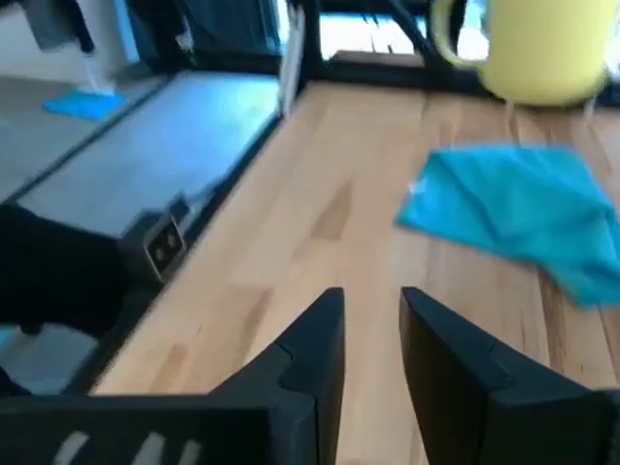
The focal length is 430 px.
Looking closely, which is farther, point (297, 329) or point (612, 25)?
point (612, 25)

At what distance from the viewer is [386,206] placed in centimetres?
45.9

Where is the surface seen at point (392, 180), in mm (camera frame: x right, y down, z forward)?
(96, -59, 492)

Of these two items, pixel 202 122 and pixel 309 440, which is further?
pixel 202 122

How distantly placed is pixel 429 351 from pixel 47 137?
275.9 centimetres

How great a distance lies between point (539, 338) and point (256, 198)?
1.014 feet

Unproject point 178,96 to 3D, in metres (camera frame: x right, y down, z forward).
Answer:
(-0.809, -0.843, 2.707)

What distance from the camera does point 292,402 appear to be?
54 millimetres

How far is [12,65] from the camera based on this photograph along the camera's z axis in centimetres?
299.1

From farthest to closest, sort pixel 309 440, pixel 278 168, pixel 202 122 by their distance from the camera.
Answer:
pixel 202 122 > pixel 278 168 > pixel 309 440

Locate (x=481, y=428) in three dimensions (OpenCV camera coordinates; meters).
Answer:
(0.024, 0.028, 0.059)

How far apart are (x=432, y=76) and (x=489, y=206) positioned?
12.98 inches

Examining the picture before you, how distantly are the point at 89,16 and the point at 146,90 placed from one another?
1.821ft

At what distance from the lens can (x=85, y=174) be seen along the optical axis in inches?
82.53

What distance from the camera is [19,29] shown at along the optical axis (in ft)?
9.083

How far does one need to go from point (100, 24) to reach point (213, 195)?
2.952 meters

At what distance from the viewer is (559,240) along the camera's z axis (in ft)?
1.256

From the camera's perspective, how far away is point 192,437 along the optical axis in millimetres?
36

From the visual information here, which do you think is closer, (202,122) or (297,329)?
(297,329)

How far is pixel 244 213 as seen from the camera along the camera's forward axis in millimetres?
459

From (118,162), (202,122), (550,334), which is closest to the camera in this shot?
(550,334)

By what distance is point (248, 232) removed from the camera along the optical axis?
43.8cm

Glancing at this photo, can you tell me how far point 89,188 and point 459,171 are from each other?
6.327ft
